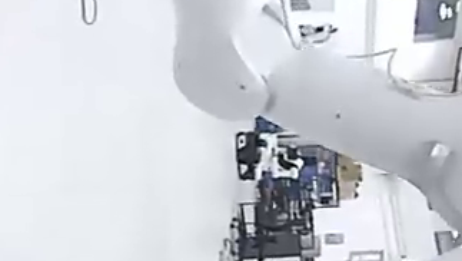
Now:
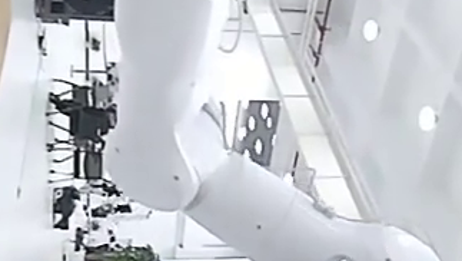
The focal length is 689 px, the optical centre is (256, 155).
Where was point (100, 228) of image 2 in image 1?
hidden
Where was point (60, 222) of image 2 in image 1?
hidden
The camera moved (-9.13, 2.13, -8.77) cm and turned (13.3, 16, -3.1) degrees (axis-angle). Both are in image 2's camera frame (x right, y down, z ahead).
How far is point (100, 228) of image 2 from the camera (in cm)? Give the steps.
In image 1: hidden, so can't triangulate
Depth: about 786.6 cm
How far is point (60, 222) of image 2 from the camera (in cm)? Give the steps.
In image 1: hidden, so can't triangulate
Depth: about 767.4 cm
